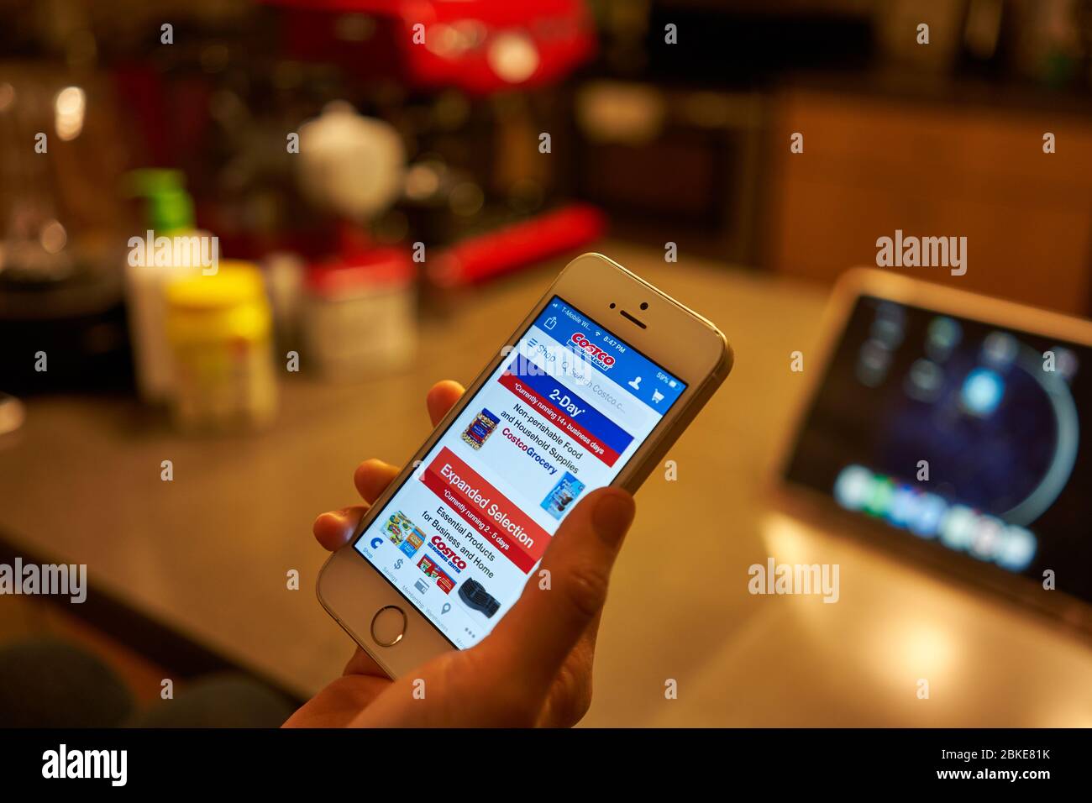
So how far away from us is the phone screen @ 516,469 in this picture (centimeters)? 38.1 cm.
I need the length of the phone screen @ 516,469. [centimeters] 8.7 cm.
